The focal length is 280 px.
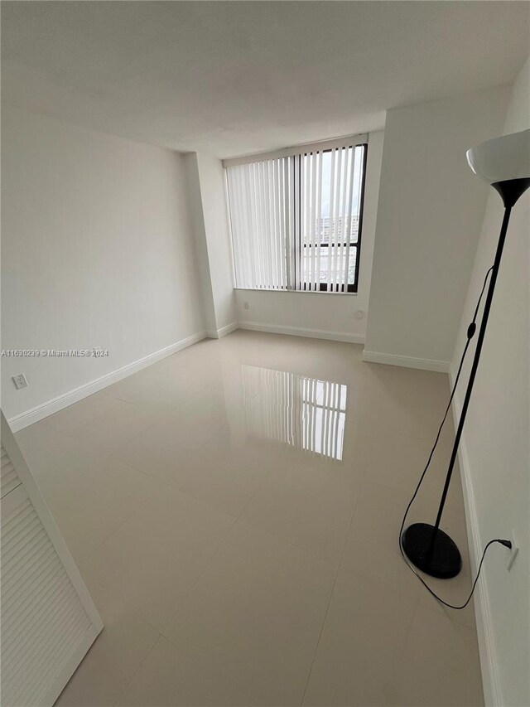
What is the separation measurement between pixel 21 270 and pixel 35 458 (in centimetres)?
147

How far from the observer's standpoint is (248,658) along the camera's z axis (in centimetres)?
105

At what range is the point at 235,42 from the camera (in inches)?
60.3

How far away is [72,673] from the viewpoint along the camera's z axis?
1.02 m

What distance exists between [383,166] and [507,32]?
42.0 inches

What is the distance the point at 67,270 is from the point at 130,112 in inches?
55.8

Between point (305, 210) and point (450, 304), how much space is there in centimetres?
202

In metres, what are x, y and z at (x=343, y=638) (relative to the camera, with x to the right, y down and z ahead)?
(0.30, 1.10, 1.09)

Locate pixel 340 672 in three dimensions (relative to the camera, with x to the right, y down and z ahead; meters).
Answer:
(0.27, 1.13, 1.01)

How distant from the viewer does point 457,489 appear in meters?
1.70

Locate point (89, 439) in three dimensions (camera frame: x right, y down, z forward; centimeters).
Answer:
(-141, 69, 228)

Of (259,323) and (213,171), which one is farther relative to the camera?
(259,323)

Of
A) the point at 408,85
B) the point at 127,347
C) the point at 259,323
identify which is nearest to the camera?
the point at 408,85

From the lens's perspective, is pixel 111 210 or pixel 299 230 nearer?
pixel 111 210

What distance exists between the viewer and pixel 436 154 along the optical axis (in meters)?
2.41

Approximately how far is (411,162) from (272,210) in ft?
5.78

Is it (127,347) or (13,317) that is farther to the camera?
(127,347)

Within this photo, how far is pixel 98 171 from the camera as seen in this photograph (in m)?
2.70

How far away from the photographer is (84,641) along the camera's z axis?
1.06 meters

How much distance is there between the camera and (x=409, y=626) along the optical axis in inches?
44.1

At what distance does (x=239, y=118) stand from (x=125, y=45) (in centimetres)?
119

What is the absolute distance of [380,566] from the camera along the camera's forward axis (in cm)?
132

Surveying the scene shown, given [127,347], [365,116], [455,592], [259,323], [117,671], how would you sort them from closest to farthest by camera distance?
[117,671]
[455,592]
[365,116]
[127,347]
[259,323]
